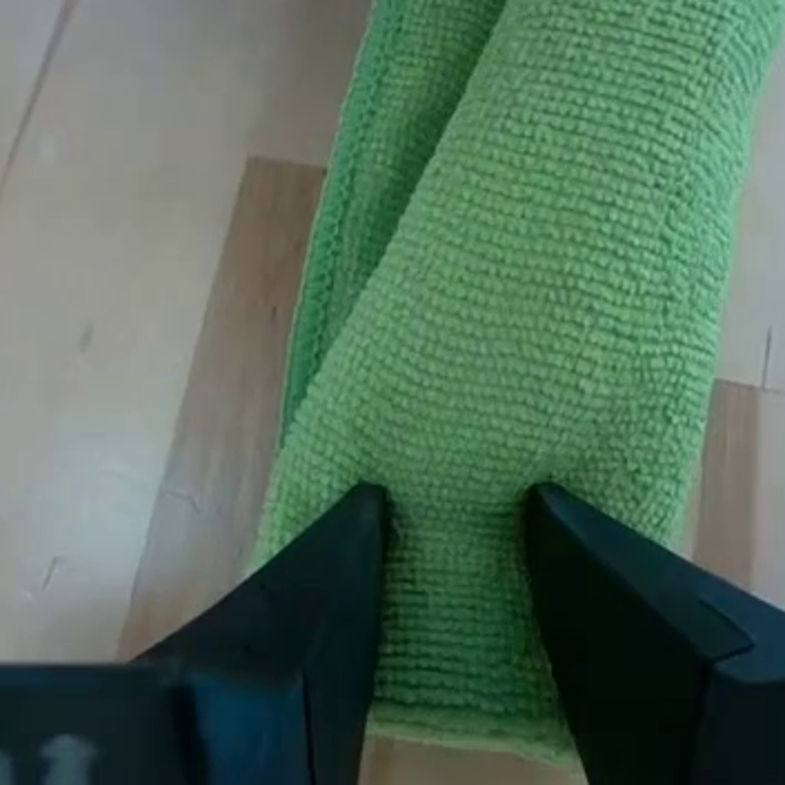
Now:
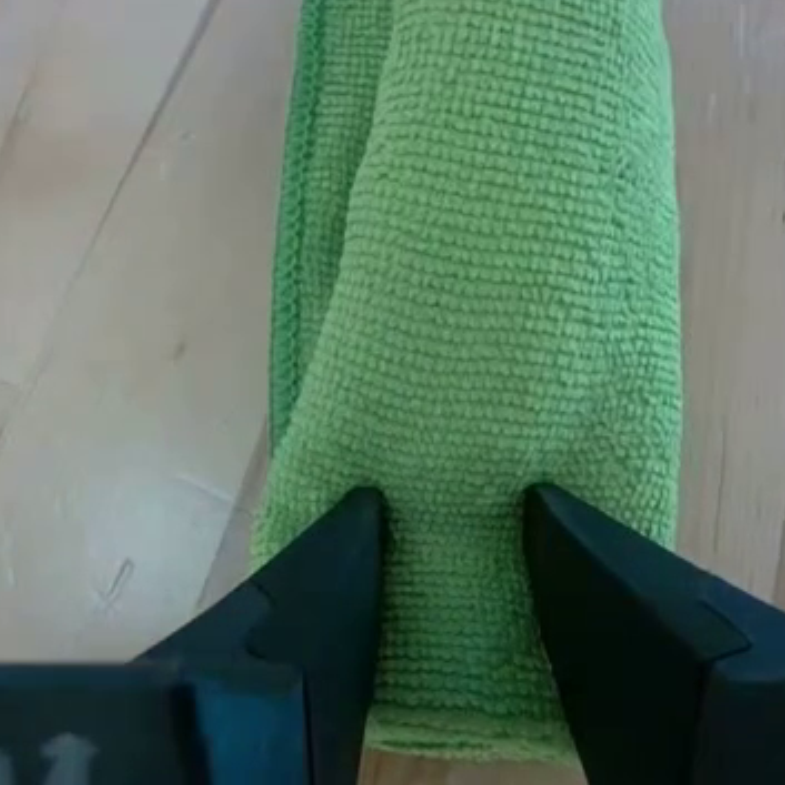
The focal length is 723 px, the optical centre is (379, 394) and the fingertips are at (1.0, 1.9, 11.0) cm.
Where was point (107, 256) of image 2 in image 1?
[1, 250]
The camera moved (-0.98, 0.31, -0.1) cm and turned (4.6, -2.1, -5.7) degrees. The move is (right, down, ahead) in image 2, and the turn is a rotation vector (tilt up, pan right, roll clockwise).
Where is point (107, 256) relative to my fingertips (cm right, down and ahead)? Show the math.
Same point in image 1: (1, 250)
Lens distortion: small
Corrected for the turn = (1, 250) rotated by (-4.6, 2.1, 5.7) degrees = (52, 277)
Parallax in x = 52 - 107 = -55 px
Pixels from centre = 52 - 379 = -327 px
Depth = (focal length · move right - pixels from centre · move ahead) / parallax = (723 · (-0.98) - (-327) · (-0.1)) / (-55) = (-708.54 - 32.7) / (-55) = -741.24 / (-55) = 13.5 cm
Right of the camera = (x - centre x) · depth / focal length = (107 - 379) · 13.5 / 723 = -5.1 cm
Down from the camera = (y - centre y) · depth / focal length = (256 - 394) · 13.5 / 723 = -2.6 cm
Offset = (right, down, depth) - fingertips = (-5.1, -2.6, 13.5) - (1.0, 1.9, 11.0) = (-6.1, -4.5, 2.5) cm
Between the fingers? no
